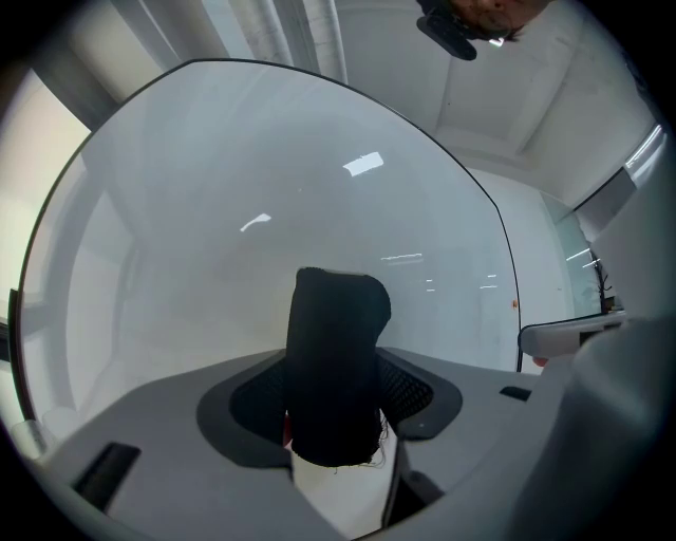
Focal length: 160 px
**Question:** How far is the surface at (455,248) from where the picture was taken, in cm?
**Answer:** 22.6

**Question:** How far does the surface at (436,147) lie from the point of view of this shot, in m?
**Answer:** 0.337

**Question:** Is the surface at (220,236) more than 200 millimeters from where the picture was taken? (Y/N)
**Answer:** N

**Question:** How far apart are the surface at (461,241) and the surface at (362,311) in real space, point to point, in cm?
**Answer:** 27.0

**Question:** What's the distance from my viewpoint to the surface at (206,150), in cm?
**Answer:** 10.7

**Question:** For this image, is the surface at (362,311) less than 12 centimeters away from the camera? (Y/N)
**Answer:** Y

